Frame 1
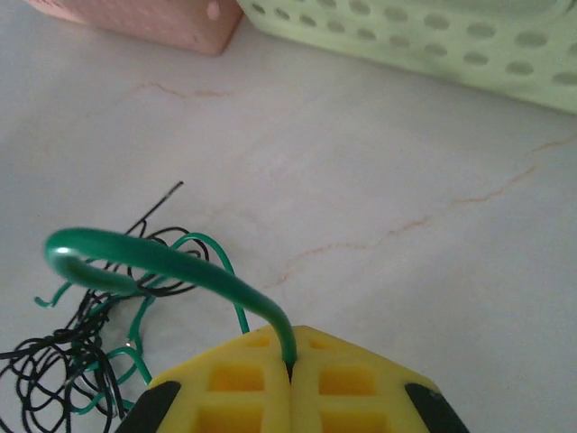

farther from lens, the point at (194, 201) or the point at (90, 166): The point at (90, 166)
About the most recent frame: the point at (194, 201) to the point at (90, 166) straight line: 3.5 in
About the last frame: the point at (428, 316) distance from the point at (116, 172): 7.4 in
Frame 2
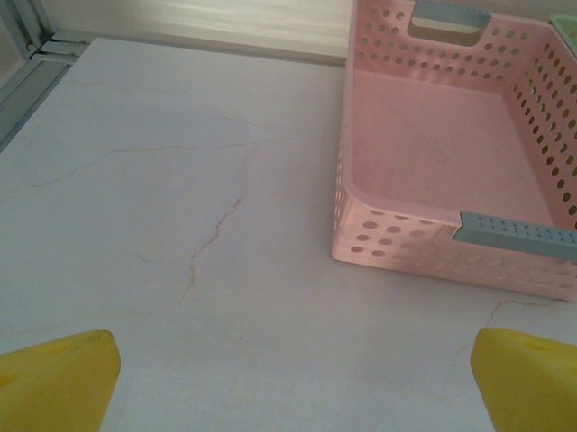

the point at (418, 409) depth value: 8.1 in
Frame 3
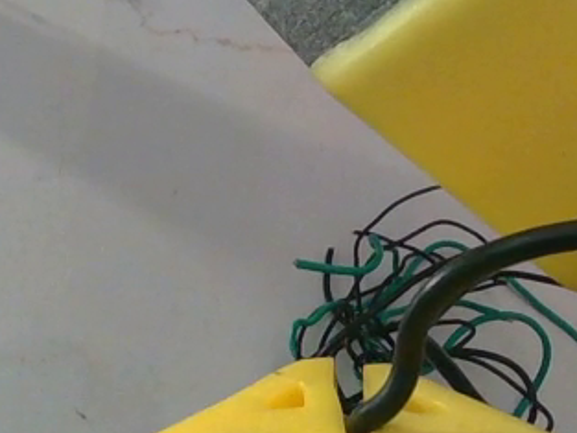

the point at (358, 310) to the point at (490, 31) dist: 8.6 in
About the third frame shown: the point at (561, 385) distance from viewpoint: 11.2 in
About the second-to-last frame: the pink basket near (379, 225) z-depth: 8.3 in
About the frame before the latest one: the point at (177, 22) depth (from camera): 17.0 in
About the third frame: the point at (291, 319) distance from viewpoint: 10.9 in
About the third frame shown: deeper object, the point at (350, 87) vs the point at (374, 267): The point at (374, 267)
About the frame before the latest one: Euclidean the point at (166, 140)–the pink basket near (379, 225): 8.3 in
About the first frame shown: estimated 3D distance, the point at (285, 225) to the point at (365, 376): 4.0 in
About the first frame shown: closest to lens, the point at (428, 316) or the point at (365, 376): The point at (365, 376)
